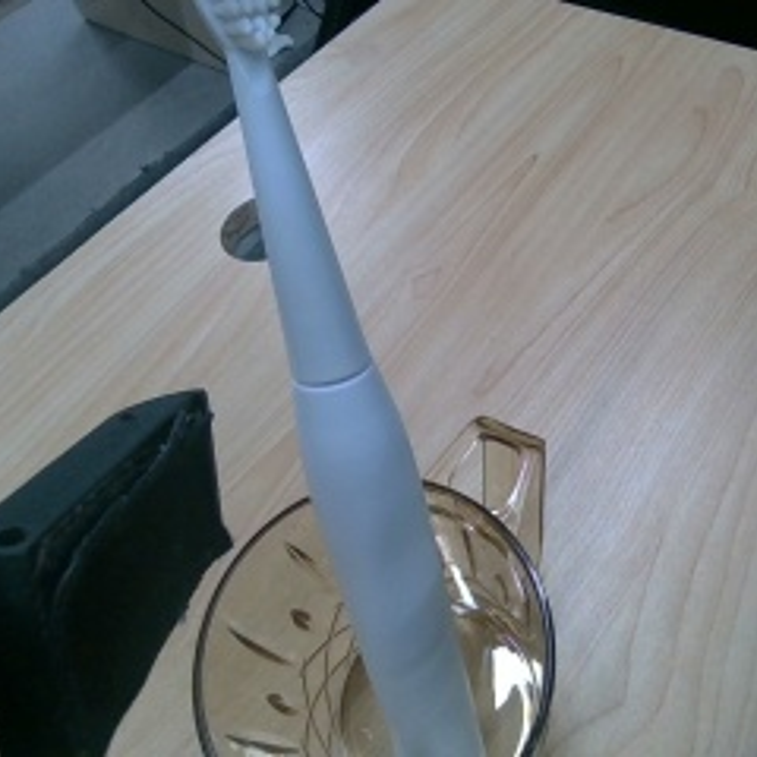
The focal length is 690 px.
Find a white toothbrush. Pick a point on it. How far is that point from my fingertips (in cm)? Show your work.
Where the fingertips would meet: pixel (506, 424), depth ≈ 11.4 cm
White toothbrush: pixel (361, 471), depth ≈ 13.2 cm
Forward = object depth - fingertip depth = 13.2 - 11.4 = 1.8 cm
Right of the fingertips ≈ -2.6 cm
Down from the fingertips ≈ 1.0 cm
Straight-line distance = √(forward² + right² + down²) = √(1.8² + (-2.6)² + 1.0²) = 3.3 cm
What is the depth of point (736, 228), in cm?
32.0
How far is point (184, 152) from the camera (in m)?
1.343
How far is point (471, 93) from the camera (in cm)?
40.1
